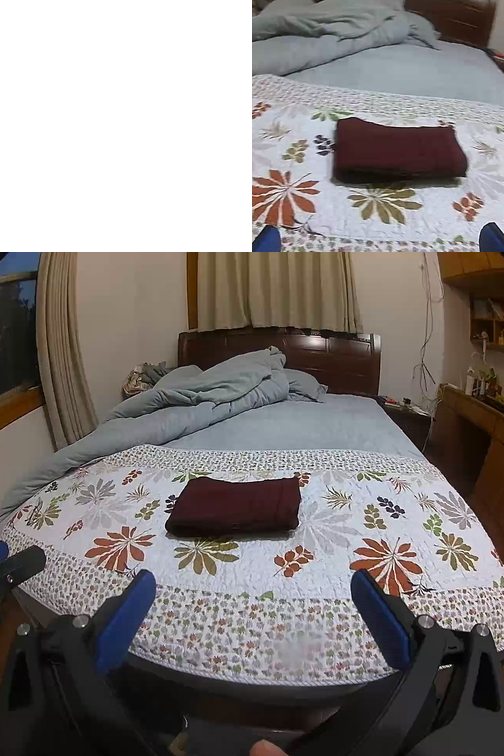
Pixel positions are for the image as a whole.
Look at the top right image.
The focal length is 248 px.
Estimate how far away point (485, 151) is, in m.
0.69
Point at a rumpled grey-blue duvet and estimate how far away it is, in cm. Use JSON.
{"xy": [300, 42], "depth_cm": 102.9}
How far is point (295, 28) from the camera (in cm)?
106.7
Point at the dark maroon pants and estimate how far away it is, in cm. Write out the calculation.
Pixel: (398, 153)
Opposite edges: (333, 149), (466, 156)
Size in the image = sqrt((466 - 333)^2 + (156 - 149)^2) = 133 px
Real size ≈ 31.1 cm
Distance = focal length * real size / size in the image = 248 * 31.1 / 133 = 58.0 cm
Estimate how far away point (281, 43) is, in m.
0.99
